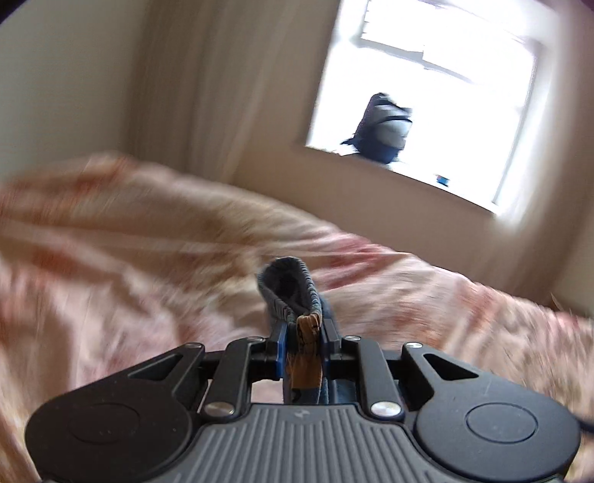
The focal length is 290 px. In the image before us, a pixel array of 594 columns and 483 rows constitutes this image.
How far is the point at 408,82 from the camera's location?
1843 millimetres

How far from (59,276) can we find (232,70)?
1554mm

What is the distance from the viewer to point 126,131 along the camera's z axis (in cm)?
173.1

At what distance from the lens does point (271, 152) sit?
5.513ft

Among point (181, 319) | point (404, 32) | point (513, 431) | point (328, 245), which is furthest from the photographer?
point (404, 32)

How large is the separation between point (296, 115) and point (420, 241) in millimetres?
1067

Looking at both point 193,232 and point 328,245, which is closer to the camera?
point 193,232

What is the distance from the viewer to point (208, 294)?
0.362 metres

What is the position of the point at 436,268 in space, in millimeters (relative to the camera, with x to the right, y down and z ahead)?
(285, 53, 531)

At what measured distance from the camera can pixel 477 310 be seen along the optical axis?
435mm

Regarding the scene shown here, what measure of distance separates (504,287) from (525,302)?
1216 millimetres

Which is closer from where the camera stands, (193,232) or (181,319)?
(181,319)

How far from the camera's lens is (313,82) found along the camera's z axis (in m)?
1.469

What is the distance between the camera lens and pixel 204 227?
1.456ft

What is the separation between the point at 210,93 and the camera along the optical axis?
1552 mm

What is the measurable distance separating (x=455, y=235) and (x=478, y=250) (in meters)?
0.194

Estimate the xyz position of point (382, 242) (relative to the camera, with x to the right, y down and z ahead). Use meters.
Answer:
(0.530, 0.001, 1.705)
